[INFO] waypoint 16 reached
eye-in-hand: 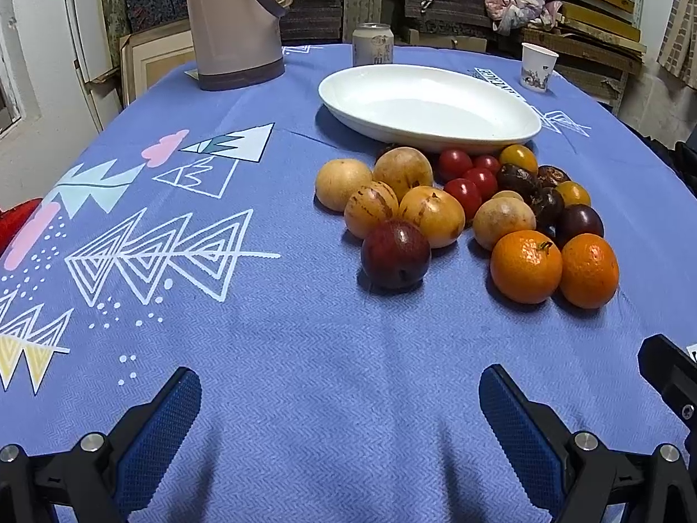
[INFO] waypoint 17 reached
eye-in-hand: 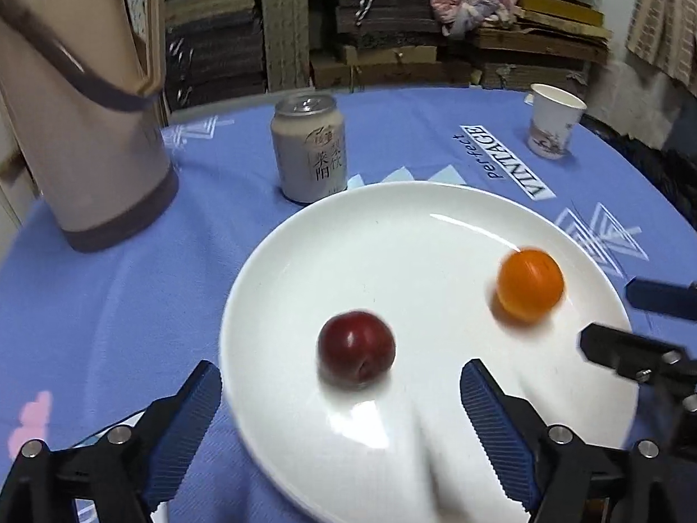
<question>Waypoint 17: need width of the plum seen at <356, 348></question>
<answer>1.5 inches.</answer>
